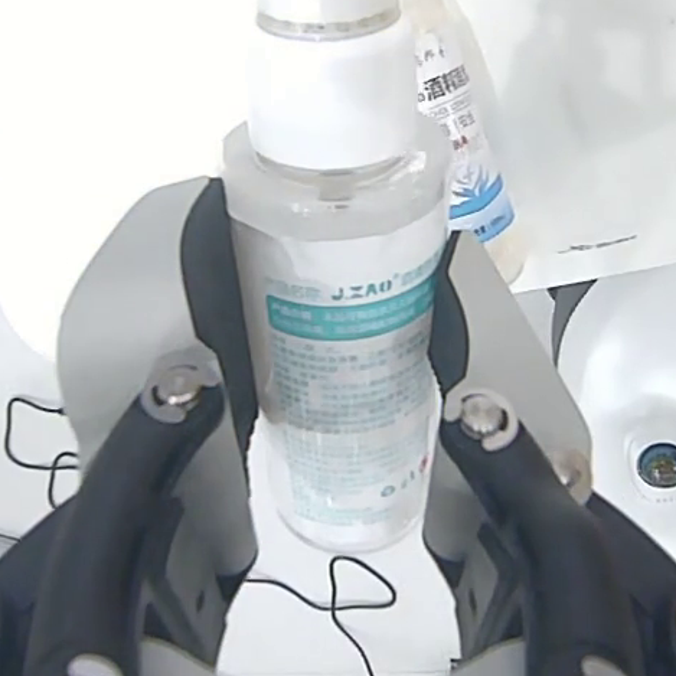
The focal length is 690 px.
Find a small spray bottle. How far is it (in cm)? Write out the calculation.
Position in the image: (338, 172)
Edge pixels: (223, 168), (448, 178)
Size in the image = sqrt((448 - 223)^2 + (178 - 168)^2) = 225 px
Physical size ≈ 3.6 cm
Depth = focal length * physical size / size in the image = 690 * 3.6 / 225 = 11.0 cm
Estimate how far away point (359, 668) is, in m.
1.34
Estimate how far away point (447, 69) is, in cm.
27.8
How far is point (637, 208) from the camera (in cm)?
32.9
